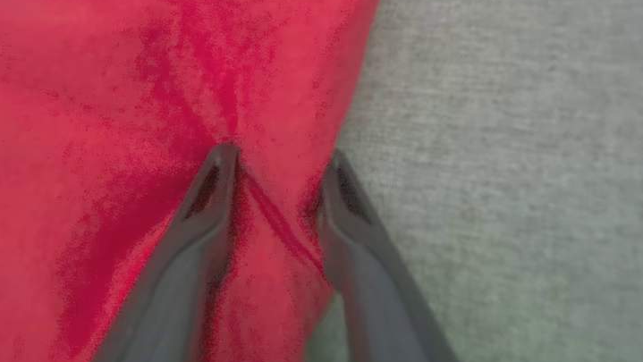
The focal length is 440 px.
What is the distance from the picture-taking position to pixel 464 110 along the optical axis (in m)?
0.095

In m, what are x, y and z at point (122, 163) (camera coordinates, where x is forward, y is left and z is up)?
(0.098, 0.046, 0.004)

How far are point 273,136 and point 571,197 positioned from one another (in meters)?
0.059

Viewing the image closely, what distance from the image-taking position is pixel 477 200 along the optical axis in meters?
0.090

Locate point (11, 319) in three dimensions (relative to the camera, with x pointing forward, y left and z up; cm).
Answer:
(9.4, 6.9, -3.1)

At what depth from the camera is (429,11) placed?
0.337 feet

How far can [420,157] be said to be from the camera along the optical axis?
94 millimetres

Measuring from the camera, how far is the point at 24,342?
9.3 cm

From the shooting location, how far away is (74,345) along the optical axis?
0.091 m

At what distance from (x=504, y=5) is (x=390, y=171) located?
0.047 m

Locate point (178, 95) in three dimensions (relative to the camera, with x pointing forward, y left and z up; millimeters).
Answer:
(98, 33, 20)

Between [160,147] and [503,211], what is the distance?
74 mm

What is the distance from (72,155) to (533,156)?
10.1 centimetres

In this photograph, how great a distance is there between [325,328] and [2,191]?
0.083 m

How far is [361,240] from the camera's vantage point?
75 millimetres

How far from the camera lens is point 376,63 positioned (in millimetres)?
101

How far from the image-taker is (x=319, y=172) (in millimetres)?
90

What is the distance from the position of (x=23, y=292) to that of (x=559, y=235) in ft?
0.369
